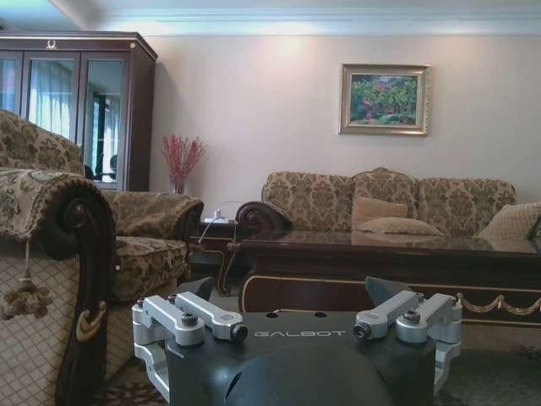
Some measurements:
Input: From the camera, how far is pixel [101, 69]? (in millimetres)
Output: Around 2847 millimetres
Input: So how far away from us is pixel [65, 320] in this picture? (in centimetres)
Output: Around 86.4 centimetres
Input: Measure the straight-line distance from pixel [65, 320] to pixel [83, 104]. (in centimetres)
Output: Around 254.3 centimetres
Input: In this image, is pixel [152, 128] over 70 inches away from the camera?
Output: Yes
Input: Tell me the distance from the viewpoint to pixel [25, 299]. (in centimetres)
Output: Around 68.5 centimetres
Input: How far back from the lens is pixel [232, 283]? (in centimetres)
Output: Around 262.9 centimetres
